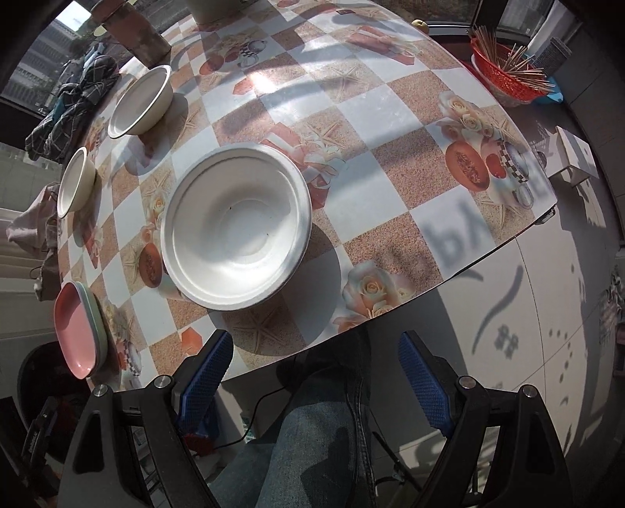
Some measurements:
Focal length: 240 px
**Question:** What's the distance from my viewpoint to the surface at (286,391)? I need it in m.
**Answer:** 0.764m

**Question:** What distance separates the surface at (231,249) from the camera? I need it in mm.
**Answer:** 206mm

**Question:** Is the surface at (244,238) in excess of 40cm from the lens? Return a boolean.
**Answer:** false

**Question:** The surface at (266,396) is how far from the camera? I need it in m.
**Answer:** 0.773m

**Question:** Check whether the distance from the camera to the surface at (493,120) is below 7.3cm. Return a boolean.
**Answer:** false

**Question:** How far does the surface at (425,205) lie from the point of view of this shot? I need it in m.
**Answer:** 0.184m

